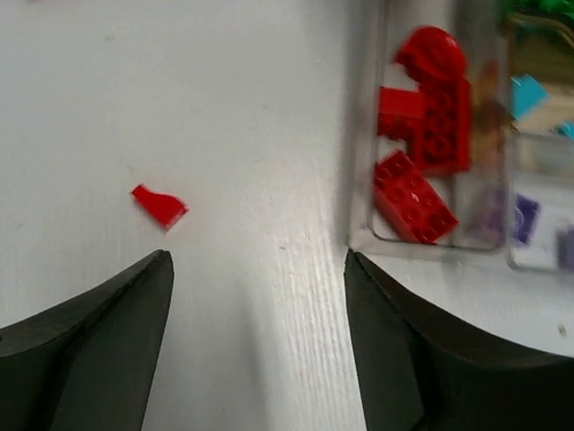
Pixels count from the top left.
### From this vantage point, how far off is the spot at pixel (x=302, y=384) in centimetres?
Roughly 28.3 cm

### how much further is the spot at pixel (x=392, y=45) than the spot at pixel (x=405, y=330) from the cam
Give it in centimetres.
Roughly 25.4 cm

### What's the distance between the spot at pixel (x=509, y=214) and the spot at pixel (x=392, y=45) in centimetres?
Roughly 16.1 cm

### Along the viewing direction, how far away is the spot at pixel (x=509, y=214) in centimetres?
Roughly 25.2 cm

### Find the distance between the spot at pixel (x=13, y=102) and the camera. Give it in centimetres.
Roughly 30.0 cm

